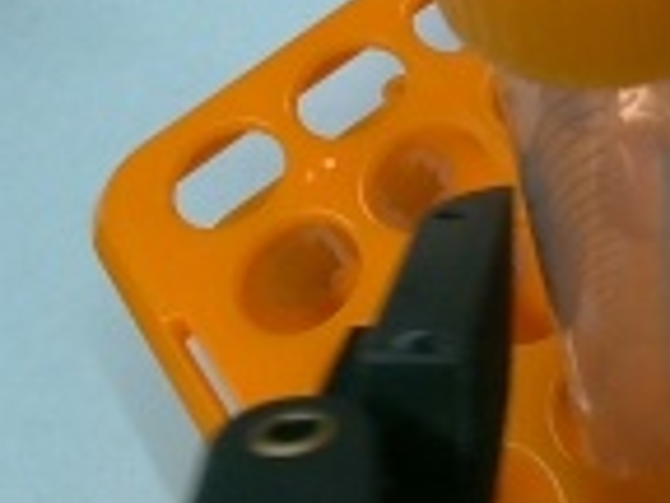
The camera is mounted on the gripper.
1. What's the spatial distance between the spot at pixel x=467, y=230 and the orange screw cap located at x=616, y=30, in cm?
3.8 cm
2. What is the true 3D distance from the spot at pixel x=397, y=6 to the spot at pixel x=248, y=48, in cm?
8.3 cm
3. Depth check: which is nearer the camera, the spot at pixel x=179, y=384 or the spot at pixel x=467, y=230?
the spot at pixel x=467, y=230
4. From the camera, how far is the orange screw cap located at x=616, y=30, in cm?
5.1 cm
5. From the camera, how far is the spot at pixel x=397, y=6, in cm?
16.3 cm
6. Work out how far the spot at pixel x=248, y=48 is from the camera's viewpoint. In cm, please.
24.1 cm
